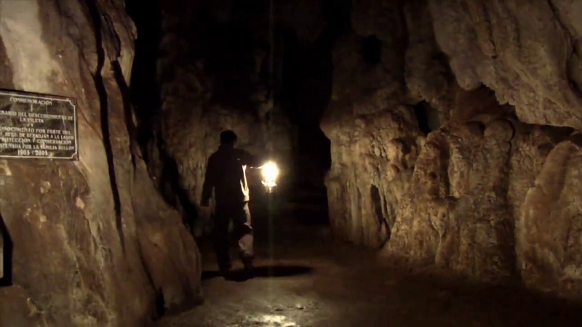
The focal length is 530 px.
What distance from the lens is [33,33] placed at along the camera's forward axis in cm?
463

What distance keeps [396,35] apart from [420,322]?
21.2 ft

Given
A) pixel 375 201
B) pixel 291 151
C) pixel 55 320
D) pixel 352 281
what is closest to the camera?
pixel 55 320

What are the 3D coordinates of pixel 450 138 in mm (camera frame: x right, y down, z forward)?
(2462, -387, 8133)

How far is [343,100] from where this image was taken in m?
11.4

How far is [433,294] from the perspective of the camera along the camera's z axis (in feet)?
21.8

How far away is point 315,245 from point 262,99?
4.51 metres

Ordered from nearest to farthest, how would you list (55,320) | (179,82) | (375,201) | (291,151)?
(55,320) < (375,201) < (179,82) < (291,151)

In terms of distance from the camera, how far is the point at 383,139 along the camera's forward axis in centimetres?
1014

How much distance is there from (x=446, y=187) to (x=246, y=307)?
3.82 m

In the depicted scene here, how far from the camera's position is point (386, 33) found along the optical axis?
10.5 meters

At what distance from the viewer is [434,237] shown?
812 cm

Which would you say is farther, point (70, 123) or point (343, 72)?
point (343, 72)

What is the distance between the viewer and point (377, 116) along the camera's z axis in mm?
10336

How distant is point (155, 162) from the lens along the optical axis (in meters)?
12.1

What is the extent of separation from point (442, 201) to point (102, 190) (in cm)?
509

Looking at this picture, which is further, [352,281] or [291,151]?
[291,151]

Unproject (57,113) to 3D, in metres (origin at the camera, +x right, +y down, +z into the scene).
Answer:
(-2.12, -0.45, 4.79)

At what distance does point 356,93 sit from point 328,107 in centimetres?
119

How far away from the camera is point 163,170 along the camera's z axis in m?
12.6

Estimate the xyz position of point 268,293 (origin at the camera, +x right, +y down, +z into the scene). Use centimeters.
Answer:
(-29, 167, 677)

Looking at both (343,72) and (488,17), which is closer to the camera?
(488,17)

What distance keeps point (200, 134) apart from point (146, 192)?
7.26 m
